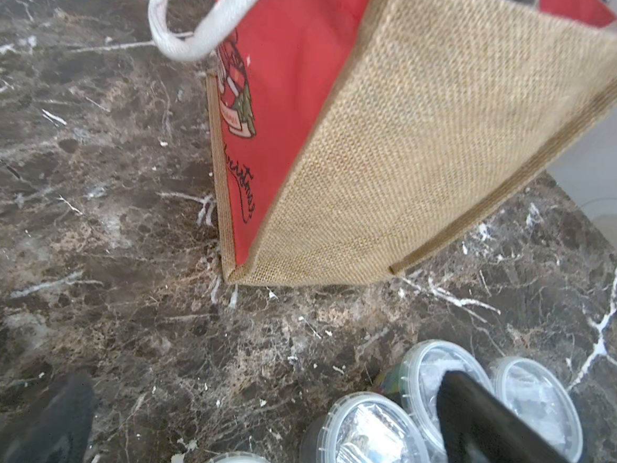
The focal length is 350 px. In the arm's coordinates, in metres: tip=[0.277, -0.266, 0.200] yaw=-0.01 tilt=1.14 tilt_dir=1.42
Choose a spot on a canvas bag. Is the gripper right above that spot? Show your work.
Canvas bag: at (400, 94)
Going straight down, the gripper lands at: (184, 442)
Offset right in the image ~ 0.062 m
Offset up in the image ~ 0.118 m
Image right, in the arm's axes = (cos(yaw), sin(yaw)) = (cos(-0.01), sin(-0.01)) = (1.000, -0.010)
Image up, in the arm's axes = (-sin(yaw), cos(yaw)) = (0.010, 1.000)
Move = offset right * image right + offset up * image up = 0.062 * (1.000, -0.010) + 0.118 * (0.010, 1.000) = (0.063, 0.117) m
New position = tip + move = (0.277, -0.266) + (0.063, 0.117) = (0.340, -0.149) m
Length of the move = sqrt(0.063**2 + 0.117**2) = 0.133 m
Lined up (within 0.02 m)? 0.133 >= 0.02, so no
